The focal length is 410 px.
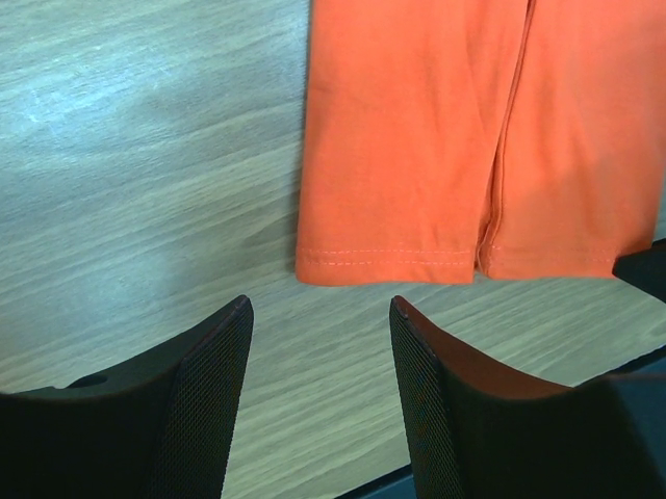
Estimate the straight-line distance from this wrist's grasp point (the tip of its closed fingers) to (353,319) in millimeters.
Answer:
75

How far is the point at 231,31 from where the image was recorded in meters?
0.163

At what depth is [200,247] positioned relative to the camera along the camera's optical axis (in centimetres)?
18.7

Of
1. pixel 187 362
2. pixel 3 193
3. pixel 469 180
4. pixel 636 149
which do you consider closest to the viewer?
pixel 187 362

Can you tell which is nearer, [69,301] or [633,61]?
[69,301]

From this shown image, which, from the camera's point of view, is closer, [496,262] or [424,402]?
[424,402]

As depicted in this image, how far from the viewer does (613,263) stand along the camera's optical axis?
0.244 m

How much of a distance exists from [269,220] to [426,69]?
0.101 m

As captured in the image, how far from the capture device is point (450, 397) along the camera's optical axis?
0.226 ft

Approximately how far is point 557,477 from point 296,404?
20.2cm

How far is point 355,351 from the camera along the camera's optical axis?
228mm

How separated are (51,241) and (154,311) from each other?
0.169ft

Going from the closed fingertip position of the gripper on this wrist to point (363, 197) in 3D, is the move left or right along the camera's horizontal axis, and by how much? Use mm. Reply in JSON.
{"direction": "right", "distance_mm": 20}

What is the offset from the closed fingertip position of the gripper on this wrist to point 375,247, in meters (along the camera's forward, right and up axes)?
(0.052, 0.026, 0.022)

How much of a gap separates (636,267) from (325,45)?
20.8cm

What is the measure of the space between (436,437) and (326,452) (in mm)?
189

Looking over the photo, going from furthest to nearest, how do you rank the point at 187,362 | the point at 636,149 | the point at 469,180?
the point at 636,149, the point at 469,180, the point at 187,362

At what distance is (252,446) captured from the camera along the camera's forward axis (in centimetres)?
22.9

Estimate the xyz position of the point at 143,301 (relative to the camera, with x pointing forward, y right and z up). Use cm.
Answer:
(18.8, -8.9, -2.2)

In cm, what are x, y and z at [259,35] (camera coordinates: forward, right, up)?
(16.6, -3.1, 9.0)

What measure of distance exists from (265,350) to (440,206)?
0.383 feet

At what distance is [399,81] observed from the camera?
185mm

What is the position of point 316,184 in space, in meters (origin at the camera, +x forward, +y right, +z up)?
(0.189, -0.009, 0.032)

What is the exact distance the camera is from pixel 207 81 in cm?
16.7

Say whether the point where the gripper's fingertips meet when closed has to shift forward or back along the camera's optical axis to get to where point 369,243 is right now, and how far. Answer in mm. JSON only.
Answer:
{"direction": "forward", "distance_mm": 51}

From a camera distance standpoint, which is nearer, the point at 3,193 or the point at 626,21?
the point at 3,193

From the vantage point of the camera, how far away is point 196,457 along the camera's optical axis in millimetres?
90
